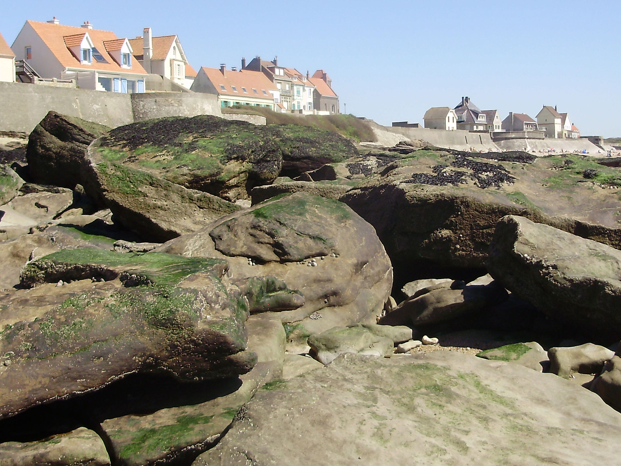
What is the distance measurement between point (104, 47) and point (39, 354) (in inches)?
1725

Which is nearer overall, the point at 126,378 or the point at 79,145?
the point at 126,378

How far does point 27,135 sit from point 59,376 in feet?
62.2

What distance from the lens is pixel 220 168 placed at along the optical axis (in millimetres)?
8848

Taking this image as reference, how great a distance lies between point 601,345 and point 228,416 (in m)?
2.96

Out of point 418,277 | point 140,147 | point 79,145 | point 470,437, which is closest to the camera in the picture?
point 470,437

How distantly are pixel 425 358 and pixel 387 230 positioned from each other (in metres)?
3.08

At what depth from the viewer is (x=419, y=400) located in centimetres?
333

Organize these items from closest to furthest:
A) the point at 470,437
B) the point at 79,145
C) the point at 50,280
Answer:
1. the point at 470,437
2. the point at 50,280
3. the point at 79,145

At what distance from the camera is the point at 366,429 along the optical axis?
9.81ft

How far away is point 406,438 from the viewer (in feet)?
9.68

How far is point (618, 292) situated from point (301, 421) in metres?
2.88

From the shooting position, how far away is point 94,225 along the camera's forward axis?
7.89 metres

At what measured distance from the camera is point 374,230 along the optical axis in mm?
6427

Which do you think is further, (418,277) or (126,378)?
(418,277)

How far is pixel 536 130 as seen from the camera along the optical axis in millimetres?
68546

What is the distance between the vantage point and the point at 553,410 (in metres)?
3.40

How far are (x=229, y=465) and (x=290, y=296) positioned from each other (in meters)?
2.58

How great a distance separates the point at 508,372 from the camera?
378cm

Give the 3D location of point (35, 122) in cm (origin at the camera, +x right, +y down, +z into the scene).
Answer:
(-839, -341, 2106)

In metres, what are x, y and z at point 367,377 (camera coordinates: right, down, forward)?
(0.31, 0.77, 3.56)

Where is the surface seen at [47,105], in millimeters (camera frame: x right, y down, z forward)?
(-8230, -4023, 21530)

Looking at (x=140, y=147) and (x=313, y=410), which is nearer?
(x=313, y=410)
